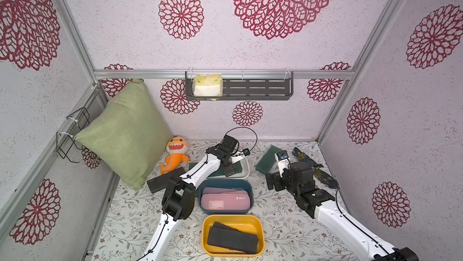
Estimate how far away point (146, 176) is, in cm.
107.2
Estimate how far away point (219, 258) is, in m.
0.828
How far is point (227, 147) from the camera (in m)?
0.855
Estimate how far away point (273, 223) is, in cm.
91.9
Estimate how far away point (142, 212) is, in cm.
95.0
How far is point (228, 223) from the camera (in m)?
0.915
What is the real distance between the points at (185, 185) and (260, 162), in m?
0.565
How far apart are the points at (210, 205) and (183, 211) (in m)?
0.286
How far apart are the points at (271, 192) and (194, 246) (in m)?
0.446
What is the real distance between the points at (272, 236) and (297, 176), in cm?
35.9
